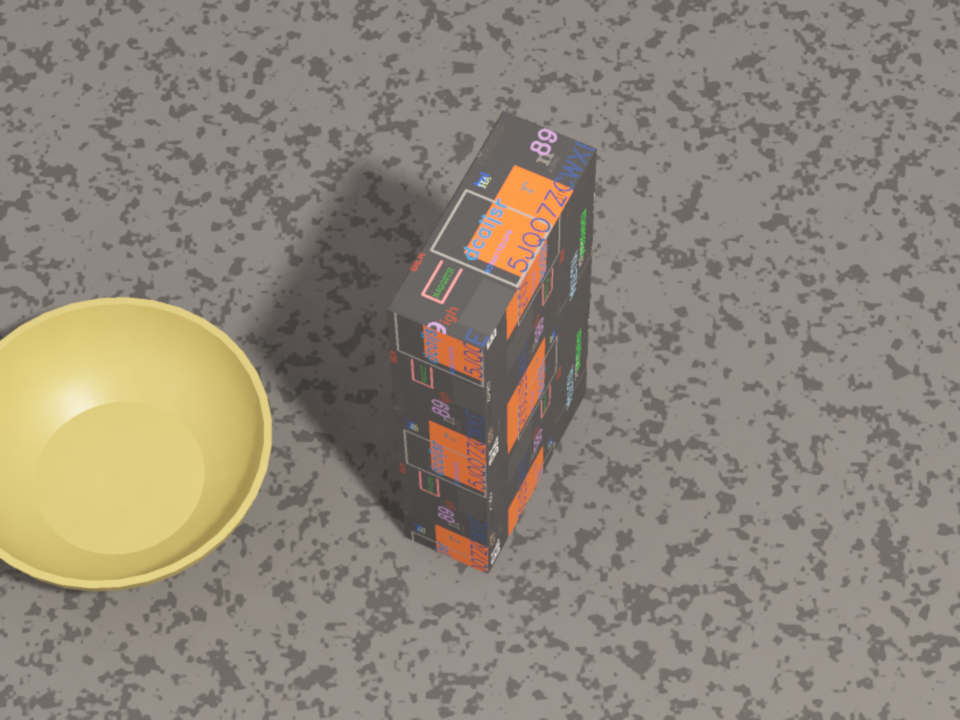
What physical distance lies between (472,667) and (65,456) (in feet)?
0.603

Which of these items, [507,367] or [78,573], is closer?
[507,367]

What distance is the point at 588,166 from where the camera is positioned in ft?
3.148

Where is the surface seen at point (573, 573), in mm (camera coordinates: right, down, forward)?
(36, 83, 1080)

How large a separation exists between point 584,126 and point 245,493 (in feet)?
0.750

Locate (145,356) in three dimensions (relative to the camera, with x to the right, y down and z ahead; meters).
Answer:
(-0.133, -0.001, 1.111)

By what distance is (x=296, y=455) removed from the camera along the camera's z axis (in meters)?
1.106

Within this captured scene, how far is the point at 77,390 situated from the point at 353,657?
0.520ft

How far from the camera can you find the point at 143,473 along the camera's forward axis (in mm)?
1098

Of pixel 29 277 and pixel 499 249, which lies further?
pixel 29 277

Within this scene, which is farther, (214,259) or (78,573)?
(214,259)

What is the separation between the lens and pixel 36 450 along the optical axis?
3.617ft

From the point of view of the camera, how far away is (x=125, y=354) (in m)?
1.111

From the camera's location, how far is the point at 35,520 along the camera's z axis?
3.565 ft

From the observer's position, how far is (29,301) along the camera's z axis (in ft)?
3.745

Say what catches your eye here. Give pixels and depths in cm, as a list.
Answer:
- bowl (125,443): 110.5 cm

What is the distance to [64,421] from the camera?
3.640 ft

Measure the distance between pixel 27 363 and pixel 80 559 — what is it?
0.083 metres
